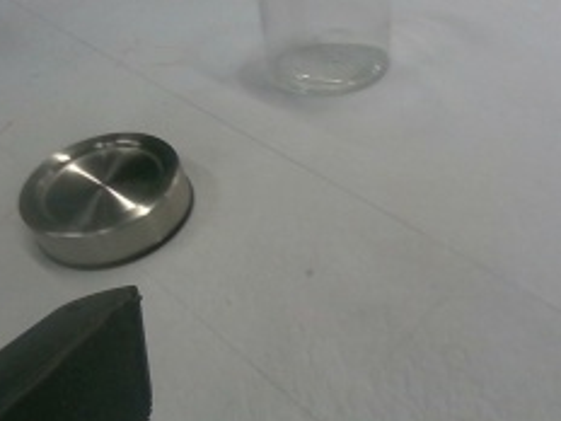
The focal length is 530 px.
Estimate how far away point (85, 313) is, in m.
0.076
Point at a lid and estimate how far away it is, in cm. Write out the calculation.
Location: (105, 199)
Edges: (37, 234), (180, 162)
Apparent size = sqrt((180 - 37)^2 + (234 - 162)^2) = 160 px
Physical size: about 6.6 cm
Distance from the camera = focal length * physical size / apparent size = 530 * 6.6 / 160 = 21.9 cm
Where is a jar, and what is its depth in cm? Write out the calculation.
Location: (325, 32)
Edges: (264, 38), (390, 38)
Apparent size = 390 - 264 = 126 px
Physical size: about 7.2 cm
Distance from the camera = focal length * physical size / apparent size = 530 * 7.2 / 126 = 30.3 cm
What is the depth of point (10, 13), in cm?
39.4
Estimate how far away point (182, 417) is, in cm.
18.2
